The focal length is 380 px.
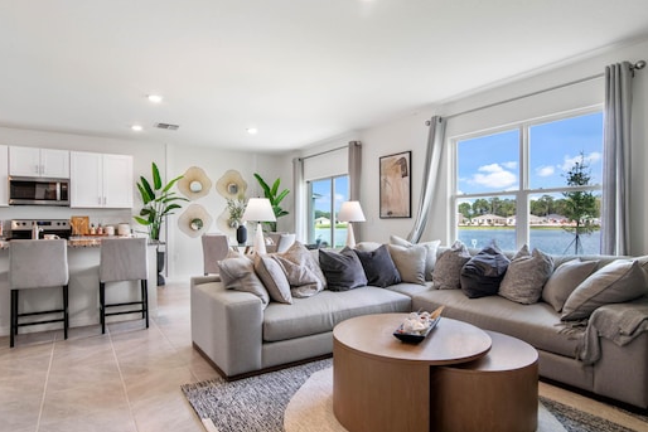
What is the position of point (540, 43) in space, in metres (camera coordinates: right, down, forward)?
(1.80, -1.43, 3.15)

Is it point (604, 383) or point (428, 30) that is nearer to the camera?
point (604, 383)

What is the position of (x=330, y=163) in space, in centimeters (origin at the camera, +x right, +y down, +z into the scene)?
(14, -97, 703)

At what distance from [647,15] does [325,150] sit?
4.92m

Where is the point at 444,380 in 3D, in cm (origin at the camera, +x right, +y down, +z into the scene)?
(62, 85, 190)

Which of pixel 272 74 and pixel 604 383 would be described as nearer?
pixel 604 383

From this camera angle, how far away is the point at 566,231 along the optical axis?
3.70 meters

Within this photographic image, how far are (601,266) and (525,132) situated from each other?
5.79 feet

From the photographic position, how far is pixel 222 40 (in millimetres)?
3097

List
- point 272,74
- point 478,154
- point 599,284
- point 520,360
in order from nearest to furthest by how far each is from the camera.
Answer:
point 520,360, point 599,284, point 272,74, point 478,154

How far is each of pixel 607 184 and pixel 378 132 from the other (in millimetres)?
3211

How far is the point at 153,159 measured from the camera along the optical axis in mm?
7092

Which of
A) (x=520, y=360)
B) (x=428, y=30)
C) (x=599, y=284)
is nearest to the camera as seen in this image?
(x=520, y=360)

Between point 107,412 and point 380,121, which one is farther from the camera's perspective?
point 380,121

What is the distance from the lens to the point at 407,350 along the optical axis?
197cm

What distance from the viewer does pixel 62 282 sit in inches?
142

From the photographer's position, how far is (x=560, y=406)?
88.4 inches

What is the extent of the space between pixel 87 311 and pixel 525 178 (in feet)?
16.1

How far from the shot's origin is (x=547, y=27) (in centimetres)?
288

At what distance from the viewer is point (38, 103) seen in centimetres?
477

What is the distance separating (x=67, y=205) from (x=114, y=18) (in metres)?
4.40

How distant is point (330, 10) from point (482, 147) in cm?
268

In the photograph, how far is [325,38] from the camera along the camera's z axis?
305cm
